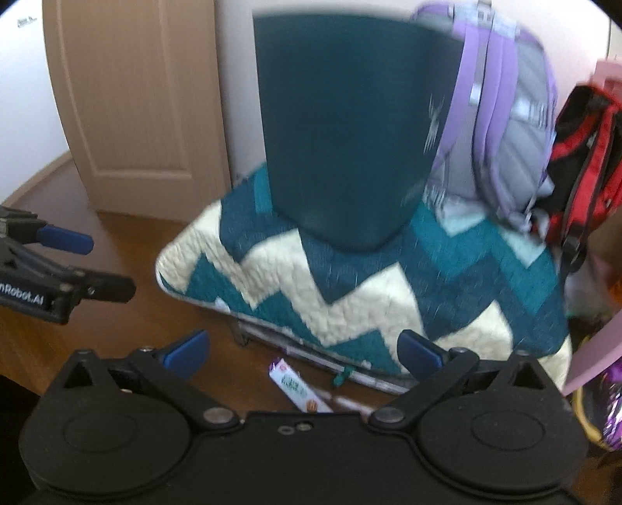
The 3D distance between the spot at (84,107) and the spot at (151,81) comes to 36.9 centimetres.
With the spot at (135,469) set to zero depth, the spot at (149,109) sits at 66.6 centimetres.
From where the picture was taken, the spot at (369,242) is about 36.4 centimetres away.
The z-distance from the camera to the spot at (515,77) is 32.1 centimetres.
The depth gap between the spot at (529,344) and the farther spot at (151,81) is 34.3 centimetres.
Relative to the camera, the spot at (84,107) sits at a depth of 70.5 centimetres.
